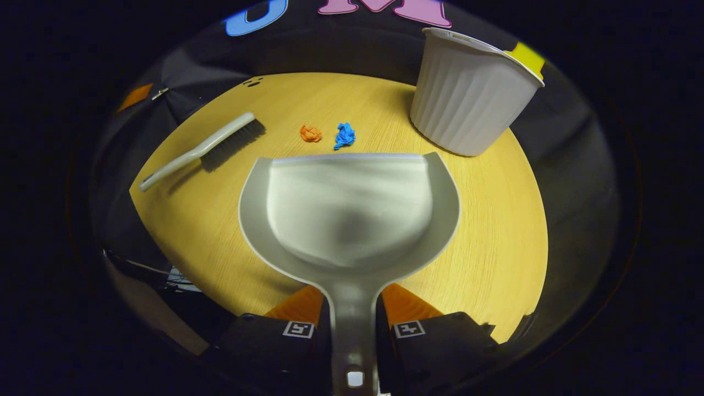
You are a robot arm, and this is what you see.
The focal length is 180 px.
- Check: the orange paper ball at pixel (311, 132) nearer than 22 inches to camera?
- Yes
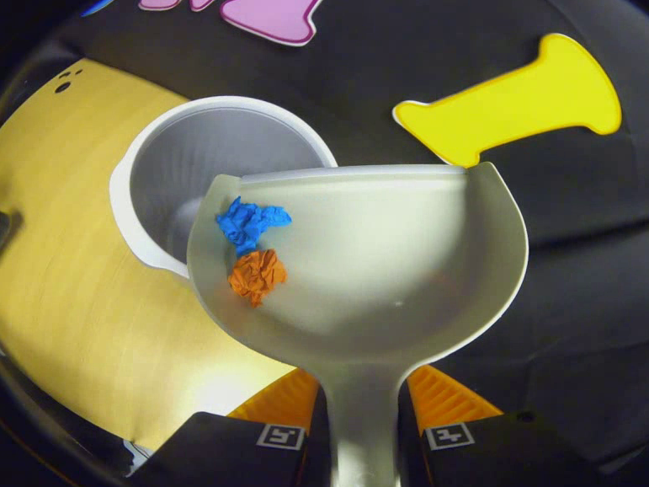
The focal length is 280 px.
- Check: the white dustpan at pixel (396, 261) nearer than 10 inches to camera?
- Yes
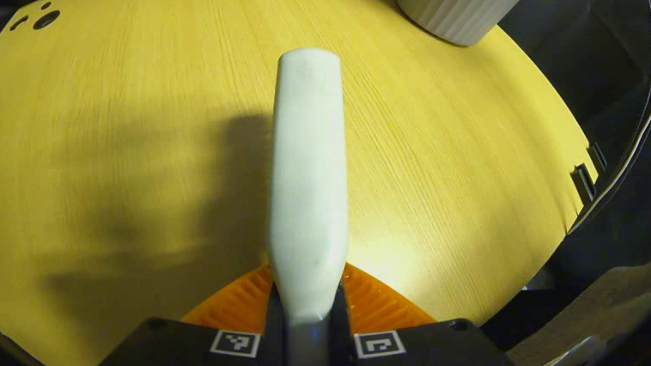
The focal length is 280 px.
- Check: point (375, 161) nearer than 3 inches to camera?
- No
